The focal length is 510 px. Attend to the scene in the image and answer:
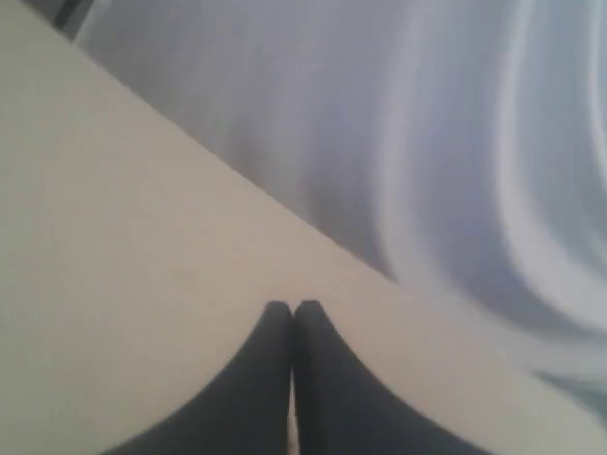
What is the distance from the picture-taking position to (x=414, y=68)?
72.5 centimetres

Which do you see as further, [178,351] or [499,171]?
[499,171]

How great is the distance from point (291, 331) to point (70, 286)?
12.93 inches

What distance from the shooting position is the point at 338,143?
0.780 meters

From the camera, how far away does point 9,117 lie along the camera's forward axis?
0.460 meters

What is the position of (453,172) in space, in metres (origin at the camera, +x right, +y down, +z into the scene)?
(0.230, -0.084, 0.782)

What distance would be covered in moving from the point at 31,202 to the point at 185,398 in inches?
7.82

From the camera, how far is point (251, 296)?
0.516m

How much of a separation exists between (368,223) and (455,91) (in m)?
0.242

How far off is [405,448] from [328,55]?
0.709 m

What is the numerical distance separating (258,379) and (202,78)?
0.716 metres

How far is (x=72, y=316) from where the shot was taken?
1.185 ft

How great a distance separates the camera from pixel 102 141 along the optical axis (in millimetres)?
530

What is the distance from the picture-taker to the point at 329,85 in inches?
28.99

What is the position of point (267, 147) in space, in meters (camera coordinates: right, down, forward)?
(-0.056, -0.126, 0.787)

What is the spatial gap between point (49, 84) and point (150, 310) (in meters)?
0.292

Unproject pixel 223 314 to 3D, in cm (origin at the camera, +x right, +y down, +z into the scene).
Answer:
(-7.4, 8.0, 46.9)

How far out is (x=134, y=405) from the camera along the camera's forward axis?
34.4 centimetres

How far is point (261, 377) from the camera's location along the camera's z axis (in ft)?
0.268

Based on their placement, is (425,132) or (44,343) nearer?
(44,343)

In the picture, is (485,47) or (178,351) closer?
(178,351)
